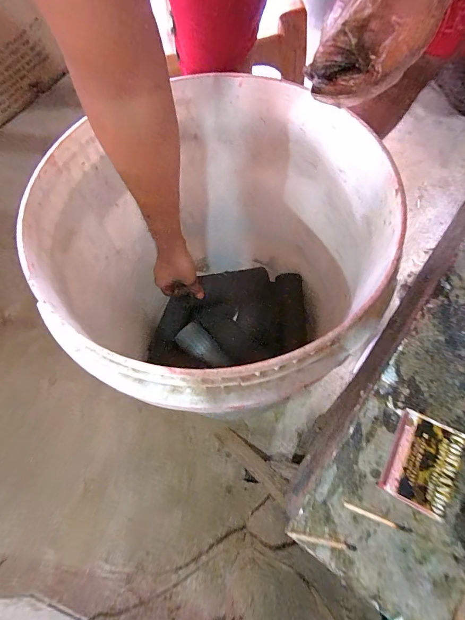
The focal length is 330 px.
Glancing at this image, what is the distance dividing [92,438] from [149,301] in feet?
0.952

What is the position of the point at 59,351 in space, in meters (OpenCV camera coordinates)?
(-0.392, 0.094, 0.745)

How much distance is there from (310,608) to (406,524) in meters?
0.354

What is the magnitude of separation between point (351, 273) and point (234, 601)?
0.476m

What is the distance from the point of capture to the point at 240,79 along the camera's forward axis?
40.8 cm

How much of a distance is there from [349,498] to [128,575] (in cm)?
49.7

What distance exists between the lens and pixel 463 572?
0.197m

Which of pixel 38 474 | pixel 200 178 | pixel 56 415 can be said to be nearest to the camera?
pixel 200 178

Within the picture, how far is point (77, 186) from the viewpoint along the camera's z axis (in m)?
0.412

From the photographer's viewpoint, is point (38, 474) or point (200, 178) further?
point (38, 474)

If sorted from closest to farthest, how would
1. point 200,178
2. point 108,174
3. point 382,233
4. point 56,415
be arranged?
point 382,233
point 108,174
point 200,178
point 56,415

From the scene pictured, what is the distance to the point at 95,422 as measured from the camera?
0.660 m

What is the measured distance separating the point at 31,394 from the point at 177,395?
0.540 metres

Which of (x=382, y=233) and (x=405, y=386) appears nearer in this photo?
(x=405, y=386)

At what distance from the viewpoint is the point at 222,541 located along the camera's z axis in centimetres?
55.2

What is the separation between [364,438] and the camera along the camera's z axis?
0.224 metres

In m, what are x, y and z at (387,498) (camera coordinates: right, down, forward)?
(0.100, 0.122, 0.212)

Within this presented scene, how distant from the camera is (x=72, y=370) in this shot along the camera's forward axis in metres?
0.716

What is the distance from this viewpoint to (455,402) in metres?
0.231

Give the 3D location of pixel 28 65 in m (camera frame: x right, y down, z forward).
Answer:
(-0.630, -0.757, 1.018)

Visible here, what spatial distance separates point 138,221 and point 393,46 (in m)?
0.405

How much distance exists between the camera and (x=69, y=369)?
71.7 cm

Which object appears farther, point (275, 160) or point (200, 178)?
point (200, 178)
